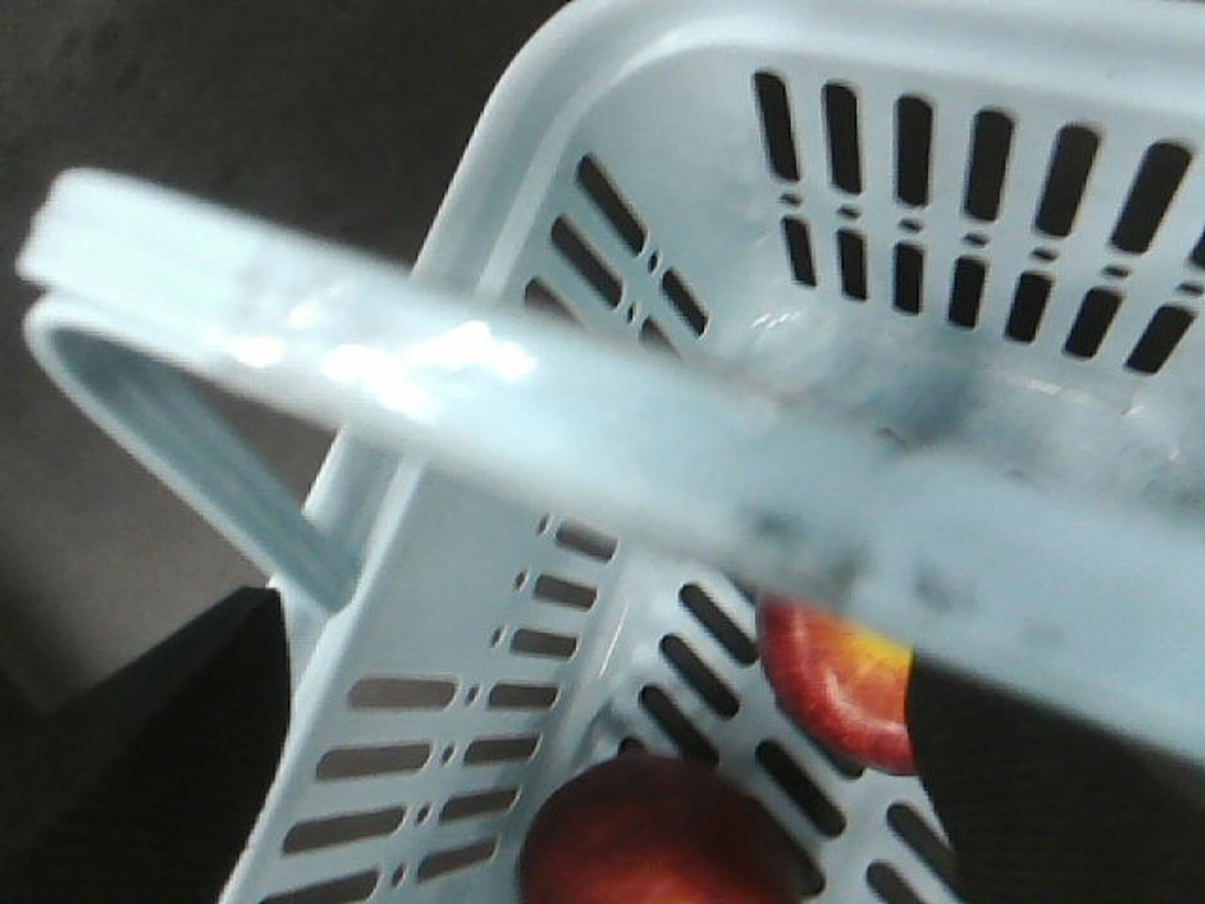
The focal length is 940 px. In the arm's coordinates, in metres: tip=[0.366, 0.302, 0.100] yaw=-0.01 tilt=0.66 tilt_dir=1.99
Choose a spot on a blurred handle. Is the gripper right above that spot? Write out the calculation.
Blurred handle: at (567, 473)
Where the gripper would land: (758, 653)
Gap right in the image ≈ 0.011 m (measured parallel to the ground, though from here the point appears left of the landing spot)
Gap up in the image ≈ 0.015 m
Image right, in the arm's axes = (cos(yaw), sin(yaw)) = (cos(-0.01), sin(-0.01)) = (1.000, -0.010)
Image up, in the arm's axes = (-sin(yaw), cos(yaw)) = (0.010, 1.000)
Move = gap right × image right + gap up × image up = 0.011 × (1.000, -0.010) + 0.015 × (0.010, 1.000) = (0.011, 0.015) m
Target = tip + move = (0.366, 0.302) + (0.011, 0.015) = (0.377, 0.317) m
Length of the move = √(0.011² + 0.015²) = 0.019 m
Lined up (within 0.02 m)? 0.019 < 0.02, so yes
